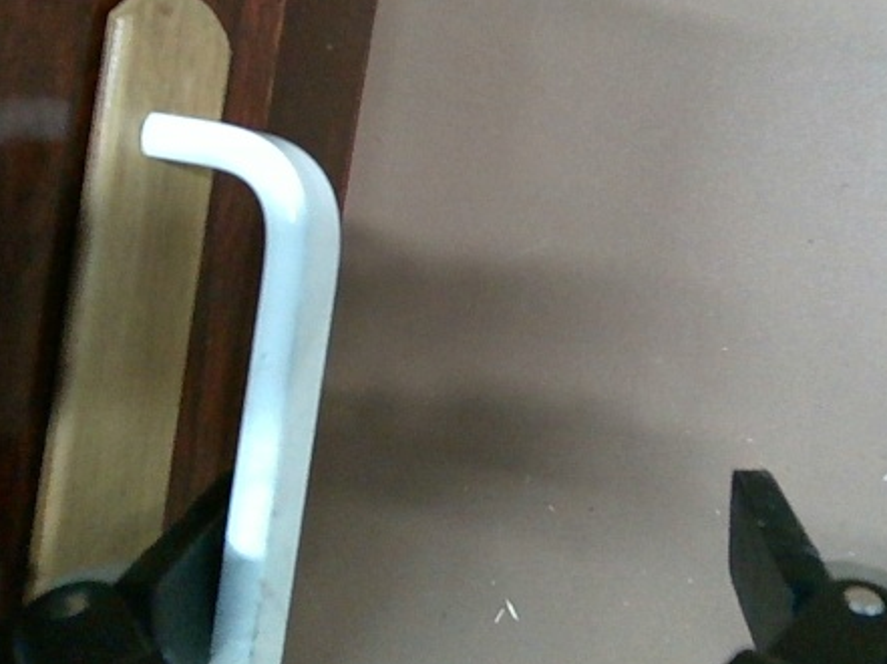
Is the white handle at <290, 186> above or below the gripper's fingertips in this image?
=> above
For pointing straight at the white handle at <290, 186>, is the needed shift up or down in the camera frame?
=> up
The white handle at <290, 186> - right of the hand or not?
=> no
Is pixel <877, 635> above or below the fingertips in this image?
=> below
